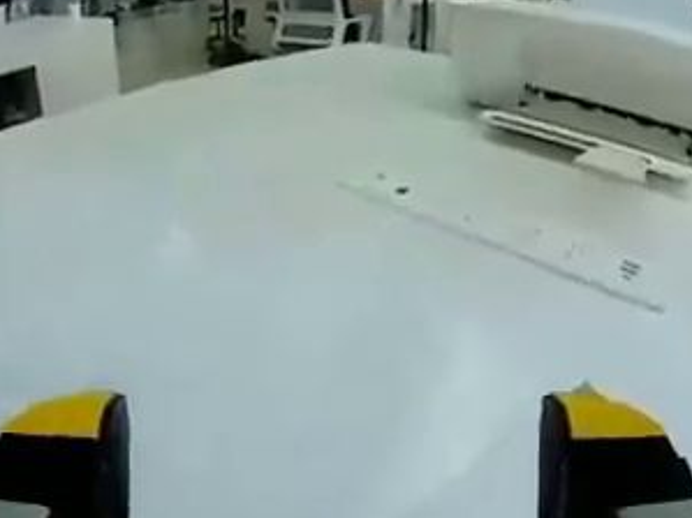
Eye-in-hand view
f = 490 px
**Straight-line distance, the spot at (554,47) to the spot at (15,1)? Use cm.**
It's about 337.7 cm.

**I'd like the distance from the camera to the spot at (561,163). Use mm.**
I'd say 469 mm.

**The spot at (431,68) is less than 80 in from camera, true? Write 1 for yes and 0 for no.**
1

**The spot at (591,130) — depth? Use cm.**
It's 52.4 cm away.

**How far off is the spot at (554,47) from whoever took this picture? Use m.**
Looks like 0.513 m.

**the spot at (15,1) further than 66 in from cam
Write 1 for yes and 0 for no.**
1

